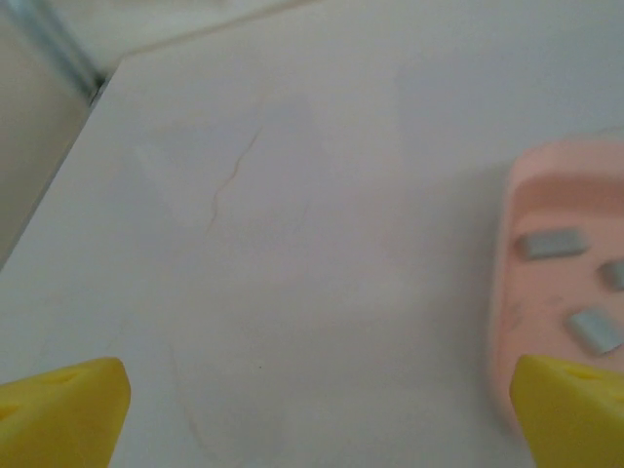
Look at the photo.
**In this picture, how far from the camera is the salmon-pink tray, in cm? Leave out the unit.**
19.7

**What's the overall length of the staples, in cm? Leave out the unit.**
3.0

